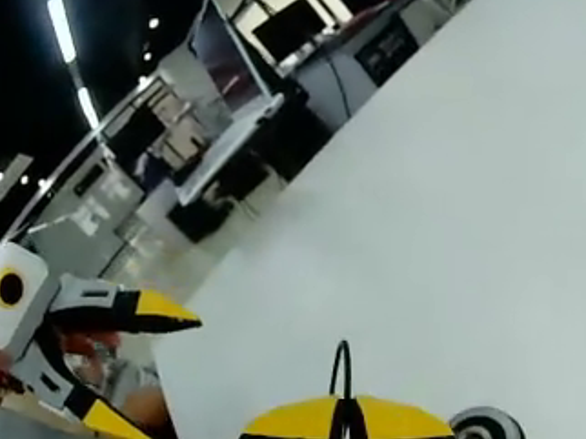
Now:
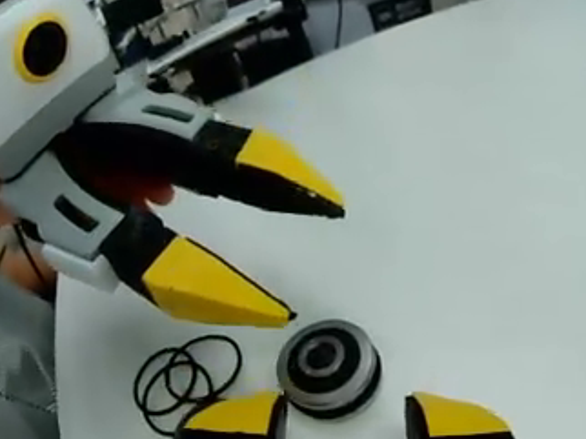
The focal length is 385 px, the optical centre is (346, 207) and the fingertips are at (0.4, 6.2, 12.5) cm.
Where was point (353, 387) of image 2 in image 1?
out of view
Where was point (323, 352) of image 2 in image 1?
out of view
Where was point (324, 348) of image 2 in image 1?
[473, 438]
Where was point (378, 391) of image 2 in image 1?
out of view
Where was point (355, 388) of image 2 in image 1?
out of view
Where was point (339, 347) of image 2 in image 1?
[486, 435]
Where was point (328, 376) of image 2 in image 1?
out of view
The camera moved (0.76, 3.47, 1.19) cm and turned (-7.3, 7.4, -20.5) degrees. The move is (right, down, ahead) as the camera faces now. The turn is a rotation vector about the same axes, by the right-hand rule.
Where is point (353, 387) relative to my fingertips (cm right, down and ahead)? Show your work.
In image 1: out of view, so can't triangulate
Estimated depth ≈ 13.5 cm
Right of the camera ≈ 0.3 cm
Down from the camera ≈ 6.8 cm
From the fingertips = (right, down, depth) - fingertips = (0.3, 6.8, 13.5) - (0.4, 6.2, 12.5) = (-0.1, 0.6, 1.0) cm
Between the fingers? maybe
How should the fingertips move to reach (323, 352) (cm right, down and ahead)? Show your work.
In image 1: out of view, so can't triangulate
Estimated depth ≈ 14.8 cm
Right of the camera ≈ -1.0 cm
Down from the camera ≈ 5.9 cm
From the fingertips = (right, down, depth) - fingertips = (-1.0, 5.9, 14.8) - (0.4, 6.2, 12.5) = (-1.4, -0.3, 2.3) cm
Between the fingers? no
